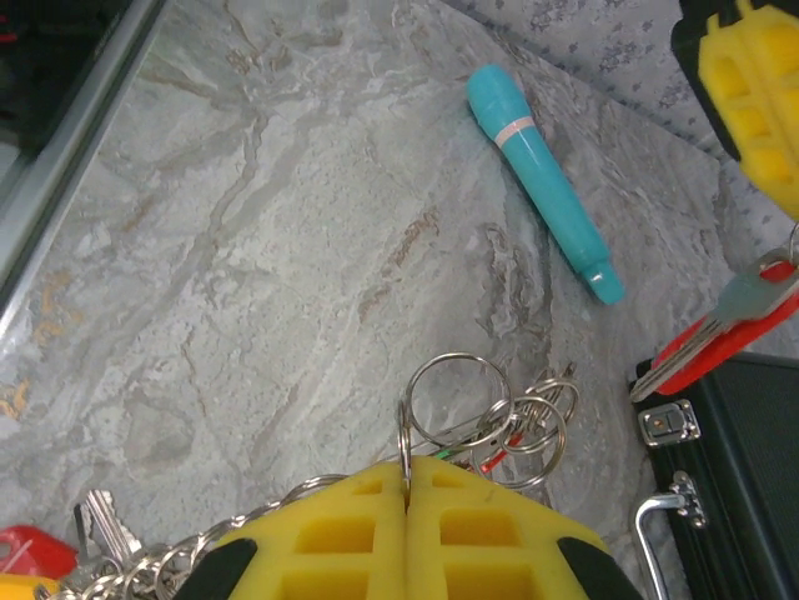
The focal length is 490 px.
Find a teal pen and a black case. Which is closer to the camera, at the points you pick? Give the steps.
Teal pen: at (501, 106), depth: about 42.4 cm
Black case: at (742, 463), depth: about 30.7 cm
Comparison: 30.7 < 42.4
Closer to the camera: black case
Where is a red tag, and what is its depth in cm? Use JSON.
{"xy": [29, 550], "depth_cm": 17.8}
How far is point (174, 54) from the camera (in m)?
0.326
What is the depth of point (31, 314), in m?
0.219
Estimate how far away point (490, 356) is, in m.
0.335
